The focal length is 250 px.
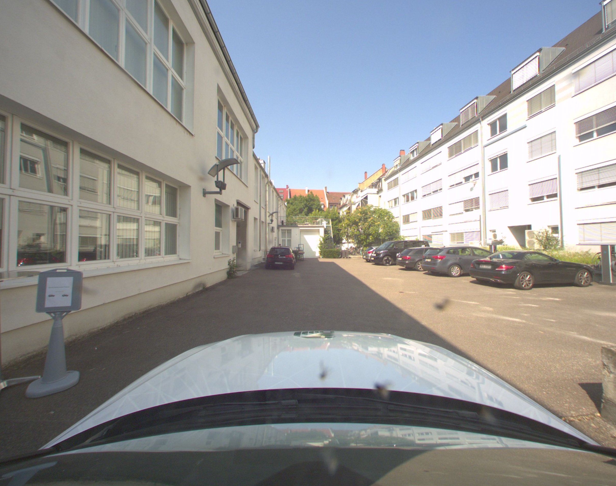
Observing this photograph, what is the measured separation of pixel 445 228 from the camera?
2693 centimetres

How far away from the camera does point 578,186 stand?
581 inches

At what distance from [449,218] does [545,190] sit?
9775 millimetres

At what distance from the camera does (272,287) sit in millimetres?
8604

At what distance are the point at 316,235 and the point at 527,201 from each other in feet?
66.9

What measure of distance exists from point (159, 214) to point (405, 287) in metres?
8.22

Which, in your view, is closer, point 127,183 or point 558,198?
point 127,183

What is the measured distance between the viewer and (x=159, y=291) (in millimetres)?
5839

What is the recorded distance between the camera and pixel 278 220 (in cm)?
3299

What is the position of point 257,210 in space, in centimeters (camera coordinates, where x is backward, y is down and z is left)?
(-1917, -253, 391)

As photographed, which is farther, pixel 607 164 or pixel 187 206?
pixel 607 164

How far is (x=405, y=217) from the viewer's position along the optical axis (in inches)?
1458

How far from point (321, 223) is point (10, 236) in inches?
1309

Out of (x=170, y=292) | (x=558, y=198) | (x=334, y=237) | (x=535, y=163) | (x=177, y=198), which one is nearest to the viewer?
(x=170, y=292)

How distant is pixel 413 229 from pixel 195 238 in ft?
103

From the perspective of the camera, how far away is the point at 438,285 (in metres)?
9.22

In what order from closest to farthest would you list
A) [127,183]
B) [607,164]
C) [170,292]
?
[127,183]
[170,292]
[607,164]

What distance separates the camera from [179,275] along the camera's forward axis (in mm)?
6655

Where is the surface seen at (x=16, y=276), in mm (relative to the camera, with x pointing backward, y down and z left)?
(-3253, 430, 3761)

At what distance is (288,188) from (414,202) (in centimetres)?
5080

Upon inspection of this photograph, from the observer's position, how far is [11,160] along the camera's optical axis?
126 inches

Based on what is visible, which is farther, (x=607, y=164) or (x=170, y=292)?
(x=607, y=164)

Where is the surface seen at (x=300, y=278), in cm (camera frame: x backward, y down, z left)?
(-1111, 156, 34)
